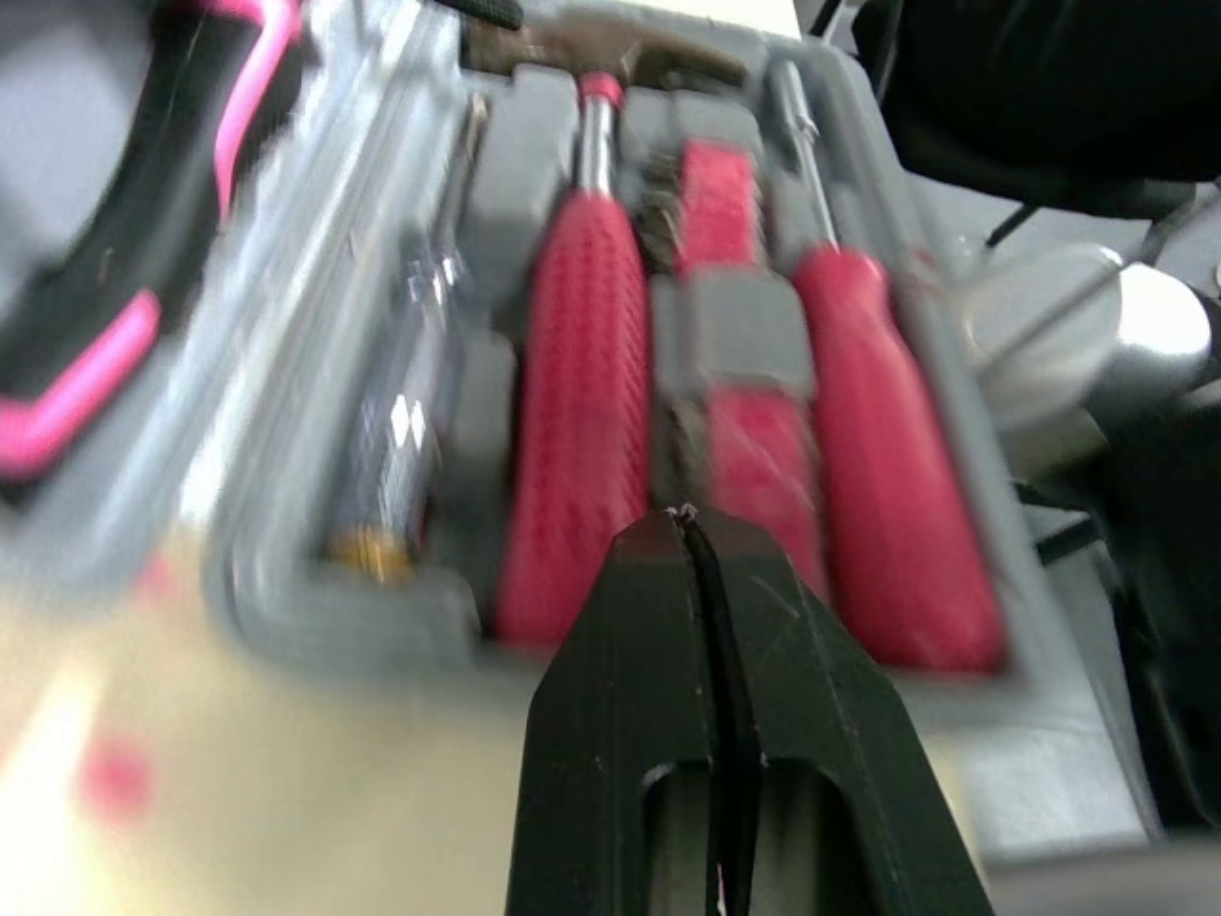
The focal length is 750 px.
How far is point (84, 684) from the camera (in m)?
0.099
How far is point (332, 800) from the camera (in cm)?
9.7
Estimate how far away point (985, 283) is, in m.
0.327
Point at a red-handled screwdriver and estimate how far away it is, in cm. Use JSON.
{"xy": [582, 453], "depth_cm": 11.6}
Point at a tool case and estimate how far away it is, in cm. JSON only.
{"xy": [401, 638], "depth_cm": 9.9}
